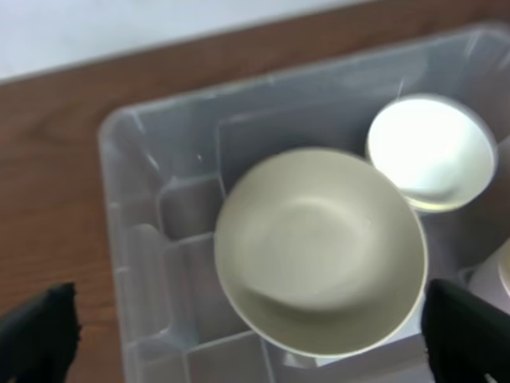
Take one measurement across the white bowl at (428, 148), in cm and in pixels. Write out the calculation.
Actual size ≈ 11.7 cm
Opposite edges: (389, 104), (478, 193)
Apparent size = sqrt((478 - 389)^2 + (193 - 104)^2) = 126 px
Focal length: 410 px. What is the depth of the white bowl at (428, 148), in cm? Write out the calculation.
Distance from the camera = focal length * actual size / apparent size = 410 * 11.7 / 126 = 38.1 cm
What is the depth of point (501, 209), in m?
0.431
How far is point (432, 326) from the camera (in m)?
0.091
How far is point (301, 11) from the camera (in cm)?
57.6
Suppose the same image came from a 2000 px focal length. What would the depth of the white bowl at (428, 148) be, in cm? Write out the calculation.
Distance from the camera = focal length * actual size / apparent size = 2000 * 11.7 / 126 = 185.7 cm
